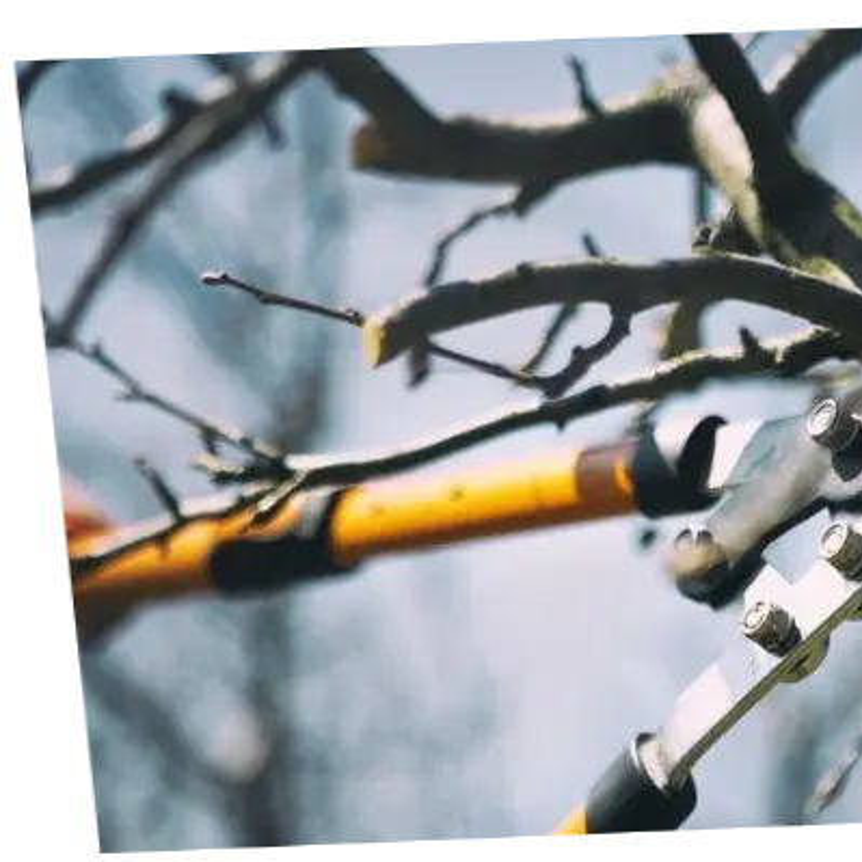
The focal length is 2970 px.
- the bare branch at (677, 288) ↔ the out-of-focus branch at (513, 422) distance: 0.193 m
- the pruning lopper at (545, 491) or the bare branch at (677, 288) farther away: the pruning lopper
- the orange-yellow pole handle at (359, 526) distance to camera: 1.104 m
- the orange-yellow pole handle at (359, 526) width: 0.028 m
